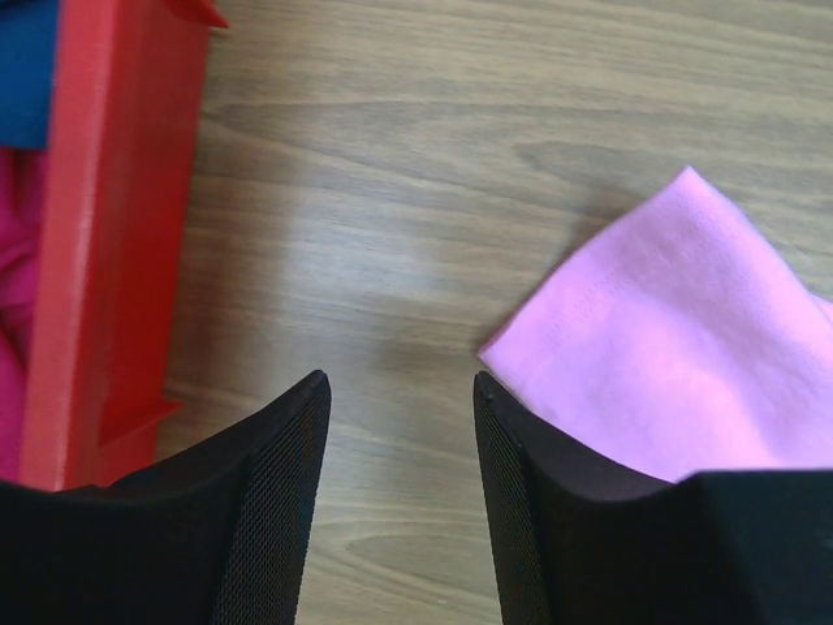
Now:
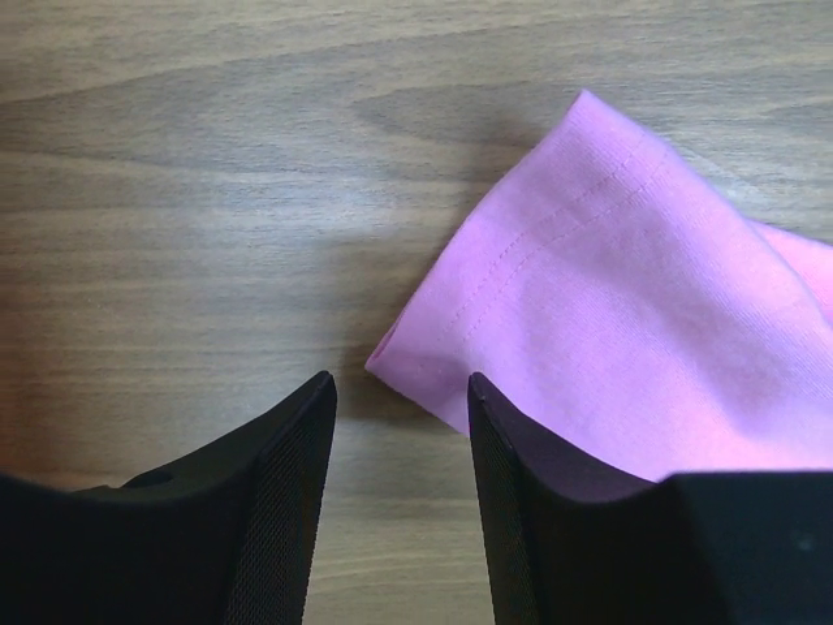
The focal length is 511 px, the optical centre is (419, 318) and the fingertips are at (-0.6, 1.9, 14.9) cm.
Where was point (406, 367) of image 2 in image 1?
[511, 358]
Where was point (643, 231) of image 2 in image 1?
[716, 268]
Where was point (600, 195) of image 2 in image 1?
[688, 239]
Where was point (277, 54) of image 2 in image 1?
[468, 102]
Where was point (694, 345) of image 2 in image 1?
[741, 368]
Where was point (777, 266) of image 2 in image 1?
[812, 308]
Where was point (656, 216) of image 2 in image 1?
[727, 258]
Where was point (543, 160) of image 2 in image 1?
[649, 210]
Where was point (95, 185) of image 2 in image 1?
[312, 170]
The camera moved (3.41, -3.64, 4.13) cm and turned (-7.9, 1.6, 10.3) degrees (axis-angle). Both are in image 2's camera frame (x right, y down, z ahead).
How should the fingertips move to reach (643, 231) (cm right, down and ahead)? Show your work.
Match in image 1: (716, 268)
Lens distortion: small
Without the rotation = (716, 268) rotated by (7.9, -1.6, -10.3) degrees = (686, 145)
Shift in y = 145 − 231 = -86 px
Pixels from centre = 145 − 318 = -173 px
Depth = (focal length × move down − pixels from centre × move ahead) ÷ shift = (511 × (-3.64) − (-173) × 4.13) ÷ (-86) = (-1860.04 − (-714.49)) ÷ (-86) = -1145.55 ÷ (-86) = 13.3 cm
Right of the camera = (x − centre x) × depth ÷ focal length = (643 − 419) × 13.3 ÷ 511 = 5.8 cm
Down from the camera = (y − centre y) × depth ÷ focal length = (231 − 318) × 13.3 ÷ 511 = -2.3 cm
Offset = (right, down, depth) − fingertips = (5.8, -2.3, 13.3) − (-0.6, 1.9, 14.9) = (6.4, -4.2, -1.6) cm
Between the fingers? no
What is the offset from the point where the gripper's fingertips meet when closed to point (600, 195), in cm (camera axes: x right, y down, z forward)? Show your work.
Match in image 1: (688, 239)
Lens distortion: small
Without the rotation = (688, 239) rotated by (7.9, -1.6, -10.3) degrees = (655, 119)
Shift in y = 119 − 195 = -76 px
Pixels from centre = 119 − 318 = -199 px
Depth = (focal length × move down − pixels from centre × move ahead) ÷ shift = (511 × (-3.64) − (-199) × 4.13) ÷ (-76) = (-1860.04 − (-821.87)) ÷ (-76) = -1038.17 ÷ (-76) = 13.7 cm
Right of the camera = (x − centre x) × depth ÷ focal length = (600 − 419) × 13.7 ÷ 511 = 4.9 cm
Down from the camera = (y − centre y) × depth ÷ focal length = (195 − 318) × 13.7 ÷ 511 = -3.3 cm
Offset = (right, down, depth) − fingertips = (4.9, -3.3, 13.7) − (-0.6, 1.9, 14.9) = (5.5, -5.2, -1.2) cm
Between the fingers? no
